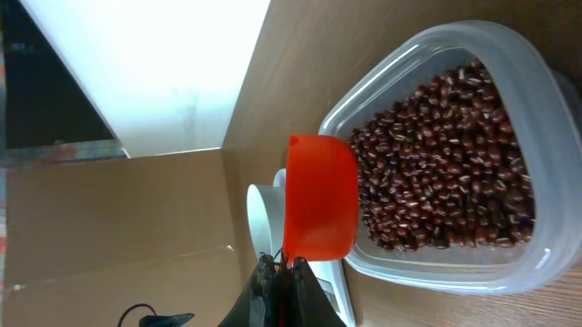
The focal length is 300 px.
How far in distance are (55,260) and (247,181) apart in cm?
76.0

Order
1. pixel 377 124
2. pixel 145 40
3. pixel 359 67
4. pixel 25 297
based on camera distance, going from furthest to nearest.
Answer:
pixel 25 297 → pixel 145 40 → pixel 359 67 → pixel 377 124

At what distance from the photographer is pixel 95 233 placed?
106.4 cm

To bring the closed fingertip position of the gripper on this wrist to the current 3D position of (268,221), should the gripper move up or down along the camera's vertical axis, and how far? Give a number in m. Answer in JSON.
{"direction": "down", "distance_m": 0.036}

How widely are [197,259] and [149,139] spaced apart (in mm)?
488

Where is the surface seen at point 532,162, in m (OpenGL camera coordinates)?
(0.079, 0.000, -0.094)

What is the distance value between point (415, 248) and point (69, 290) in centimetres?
122.7

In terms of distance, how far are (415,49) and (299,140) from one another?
71 millimetres

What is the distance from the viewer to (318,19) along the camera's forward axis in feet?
1.205

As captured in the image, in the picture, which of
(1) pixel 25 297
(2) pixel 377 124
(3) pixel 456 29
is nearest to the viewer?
(3) pixel 456 29

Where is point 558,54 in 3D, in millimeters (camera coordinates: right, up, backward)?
(134, 54, -145)

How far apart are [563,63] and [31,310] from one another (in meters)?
1.378

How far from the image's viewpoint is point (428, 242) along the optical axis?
17.4 cm

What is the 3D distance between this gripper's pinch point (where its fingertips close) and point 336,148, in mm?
49

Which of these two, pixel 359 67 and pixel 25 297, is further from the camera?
pixel 25 297

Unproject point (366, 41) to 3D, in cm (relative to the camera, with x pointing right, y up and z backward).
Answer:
(7.6, 11.9, -28.6)

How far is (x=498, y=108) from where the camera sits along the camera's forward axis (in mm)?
132

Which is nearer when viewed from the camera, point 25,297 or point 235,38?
point 235,38

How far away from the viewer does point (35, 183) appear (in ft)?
3.449

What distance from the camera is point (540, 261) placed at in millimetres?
99

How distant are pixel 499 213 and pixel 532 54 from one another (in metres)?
0.079

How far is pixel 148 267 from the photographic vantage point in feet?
3.560

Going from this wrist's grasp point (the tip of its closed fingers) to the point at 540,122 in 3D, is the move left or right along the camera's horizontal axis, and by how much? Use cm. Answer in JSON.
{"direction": "right", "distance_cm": 8.1}

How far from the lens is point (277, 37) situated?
505 mm

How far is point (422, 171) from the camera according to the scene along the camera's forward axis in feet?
0.566

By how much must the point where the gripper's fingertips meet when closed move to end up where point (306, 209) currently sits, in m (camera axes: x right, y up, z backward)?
(0.007, 0.018, -0.011)

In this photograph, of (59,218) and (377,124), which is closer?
(377,124)
